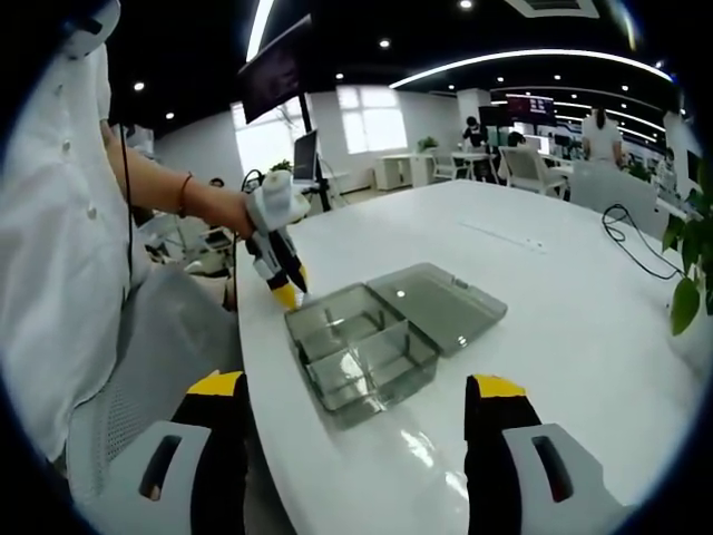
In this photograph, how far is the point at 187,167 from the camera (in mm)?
3554

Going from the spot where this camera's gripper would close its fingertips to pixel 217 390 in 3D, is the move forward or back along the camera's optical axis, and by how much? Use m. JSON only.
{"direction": "back", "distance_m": 0.041}

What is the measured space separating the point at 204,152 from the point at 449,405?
5.35m

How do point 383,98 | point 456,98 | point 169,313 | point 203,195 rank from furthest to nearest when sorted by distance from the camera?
1. point 456,98
2. point 383,98
3. point 203,195
4. point 169,313

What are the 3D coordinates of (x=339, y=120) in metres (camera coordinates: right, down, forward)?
(-0.396, -3.299, 4.373)

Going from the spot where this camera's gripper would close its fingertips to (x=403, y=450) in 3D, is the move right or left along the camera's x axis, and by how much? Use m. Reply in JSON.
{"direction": "right", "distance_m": 0.036}

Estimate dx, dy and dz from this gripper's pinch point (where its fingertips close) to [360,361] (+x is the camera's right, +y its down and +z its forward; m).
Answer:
(-0.001, 0.034, 0.114)

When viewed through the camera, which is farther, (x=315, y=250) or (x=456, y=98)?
(x=456, y=98)

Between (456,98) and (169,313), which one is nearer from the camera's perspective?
(169,313)

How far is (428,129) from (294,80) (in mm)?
5710

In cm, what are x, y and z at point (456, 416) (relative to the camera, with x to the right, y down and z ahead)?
(9.2, 13.4, 17.5)

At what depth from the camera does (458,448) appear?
0.15 m

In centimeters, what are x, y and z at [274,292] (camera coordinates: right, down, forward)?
(-12.2, 3.0, 33.1)

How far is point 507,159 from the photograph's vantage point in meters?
1.60

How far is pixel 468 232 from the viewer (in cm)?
52.5

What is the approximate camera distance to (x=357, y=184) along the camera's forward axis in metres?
5.07

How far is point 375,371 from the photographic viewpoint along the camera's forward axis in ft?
0.80

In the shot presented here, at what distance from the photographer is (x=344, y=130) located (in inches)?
177.32

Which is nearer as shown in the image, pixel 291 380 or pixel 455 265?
pixel 291 380

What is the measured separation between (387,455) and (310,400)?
0.10m

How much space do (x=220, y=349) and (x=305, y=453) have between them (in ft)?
0.65

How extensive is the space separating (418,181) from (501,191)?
3180mm

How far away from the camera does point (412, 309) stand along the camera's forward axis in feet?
0.94

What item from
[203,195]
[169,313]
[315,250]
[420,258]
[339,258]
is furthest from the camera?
[315,250]

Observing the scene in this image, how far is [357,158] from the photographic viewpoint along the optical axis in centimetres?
482.6

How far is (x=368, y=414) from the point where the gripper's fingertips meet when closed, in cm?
9.5
